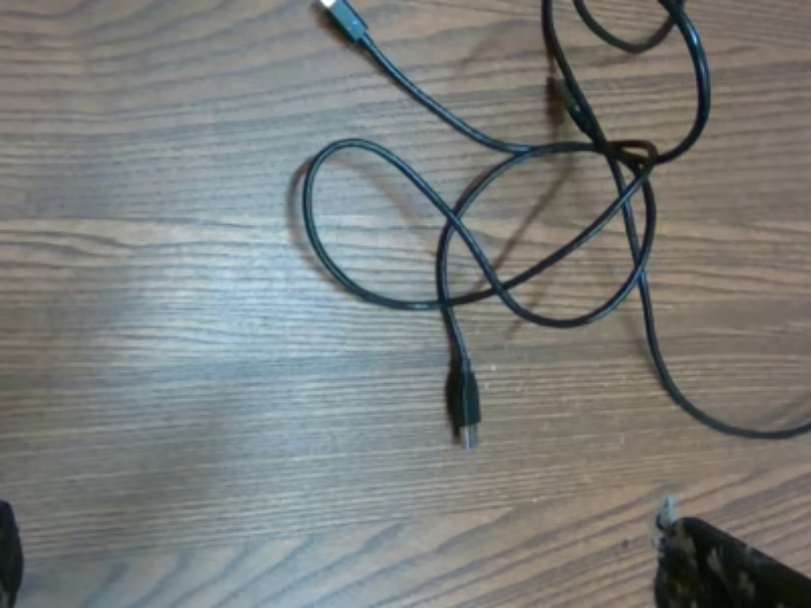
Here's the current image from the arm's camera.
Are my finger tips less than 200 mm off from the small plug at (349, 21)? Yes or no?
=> No
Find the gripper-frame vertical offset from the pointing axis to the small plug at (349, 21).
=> 58 mm up
